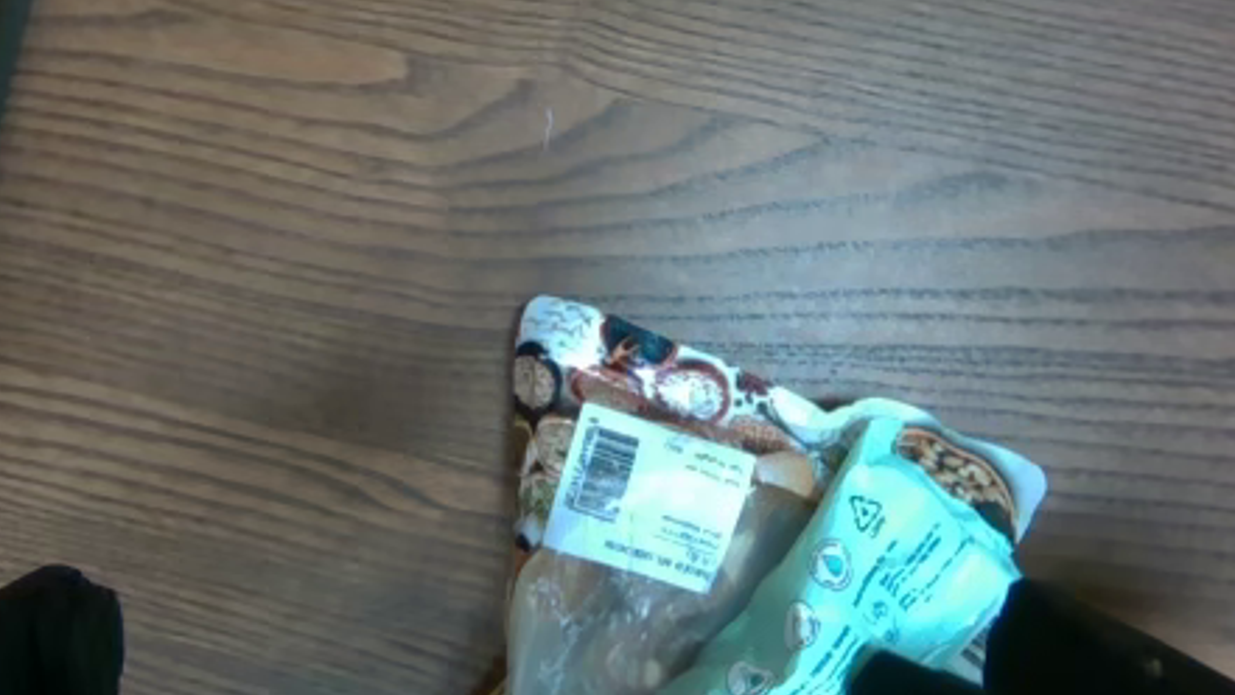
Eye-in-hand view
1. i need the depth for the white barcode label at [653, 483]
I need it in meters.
Approximately 0.240 m.
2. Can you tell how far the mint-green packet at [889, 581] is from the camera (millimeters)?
The mint-green packet at [889, 581] sits about 230 mm away.
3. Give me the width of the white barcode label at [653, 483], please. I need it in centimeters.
Roughly 4.7 cm.
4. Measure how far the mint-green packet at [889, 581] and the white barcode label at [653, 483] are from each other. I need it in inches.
They're about 2.5 in apart.
